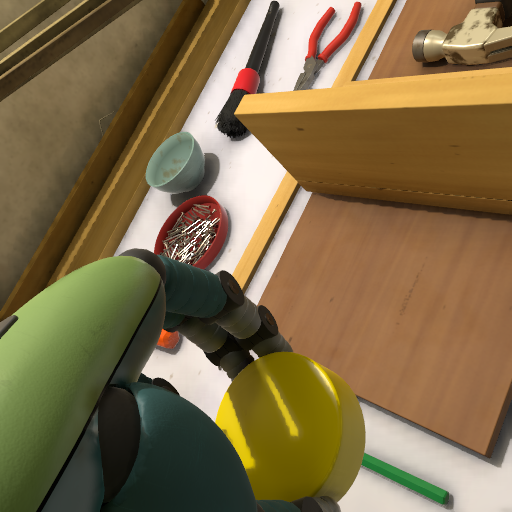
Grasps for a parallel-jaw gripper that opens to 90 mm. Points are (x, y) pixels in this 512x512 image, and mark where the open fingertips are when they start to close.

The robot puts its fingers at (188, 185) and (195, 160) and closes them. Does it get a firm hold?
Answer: No

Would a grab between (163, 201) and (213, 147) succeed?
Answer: Yes

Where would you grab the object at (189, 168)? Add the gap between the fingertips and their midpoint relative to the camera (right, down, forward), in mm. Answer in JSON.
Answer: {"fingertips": [[162, 203], [211, 143]], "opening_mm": 90, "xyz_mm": [-80, -96, 554]}

